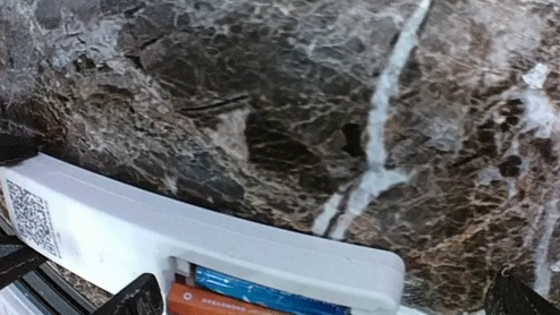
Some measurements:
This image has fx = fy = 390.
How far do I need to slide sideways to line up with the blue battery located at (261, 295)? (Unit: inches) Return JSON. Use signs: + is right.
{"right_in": -0.6}

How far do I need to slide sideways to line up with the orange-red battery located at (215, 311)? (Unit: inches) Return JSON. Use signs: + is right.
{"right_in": -1.2}

